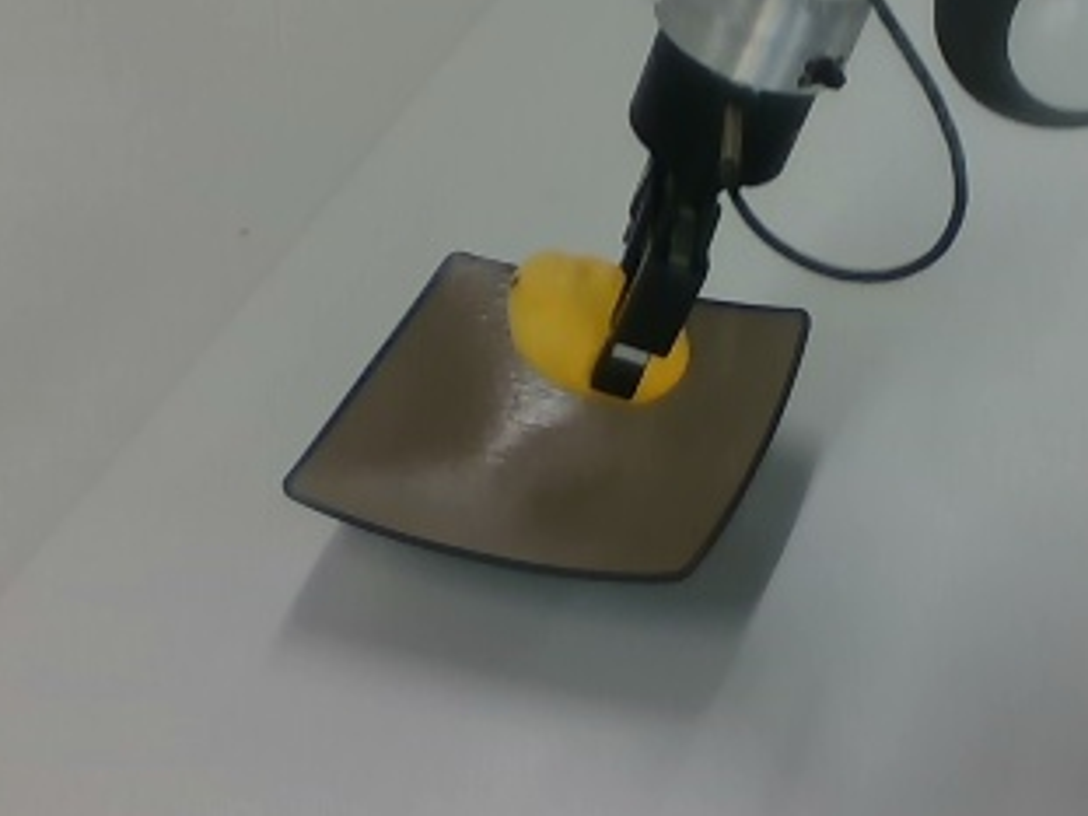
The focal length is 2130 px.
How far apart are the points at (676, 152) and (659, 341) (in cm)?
8.7
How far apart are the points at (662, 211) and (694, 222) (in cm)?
1.4
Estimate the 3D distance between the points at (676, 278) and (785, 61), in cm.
10.5
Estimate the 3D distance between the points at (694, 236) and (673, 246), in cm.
1.9
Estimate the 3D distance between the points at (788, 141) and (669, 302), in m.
0.09
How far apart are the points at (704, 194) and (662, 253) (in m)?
0.04
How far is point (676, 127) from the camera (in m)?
0.91
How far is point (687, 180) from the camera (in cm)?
91.6
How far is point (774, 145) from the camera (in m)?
0.91
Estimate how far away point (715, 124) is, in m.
0.90
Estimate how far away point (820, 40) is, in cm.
87.2
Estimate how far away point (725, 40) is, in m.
0.87
